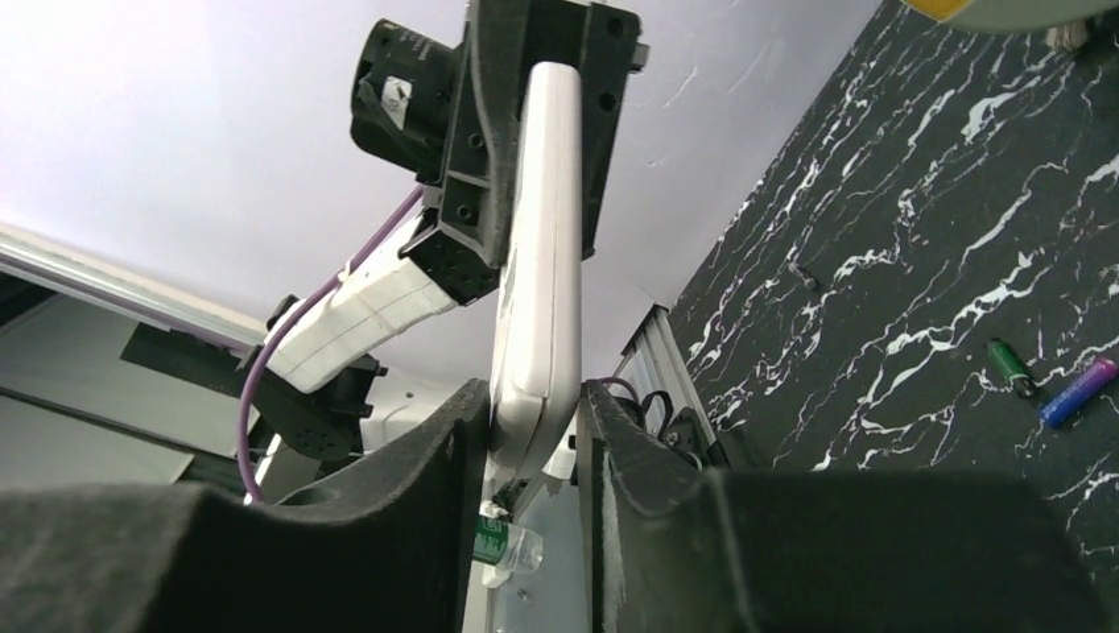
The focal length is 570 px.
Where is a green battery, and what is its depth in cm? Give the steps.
Position in the image: (1004, 359)
Endpoints: (991, 341), (1032, 398)
Size in the image = sqrt((1032 - 991)^2 + (398 - 341)^2) = 70 px
Actual size ≈ 4.0 cm
Distance = focal length * actual size / size in the image = 570 * 4.0 / 70 = 32.6 cm
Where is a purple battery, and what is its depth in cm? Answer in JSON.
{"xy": [1093, 372], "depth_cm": 29.6}
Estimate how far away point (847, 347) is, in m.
0.472
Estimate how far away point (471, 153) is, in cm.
23.7
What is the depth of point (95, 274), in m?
0.749
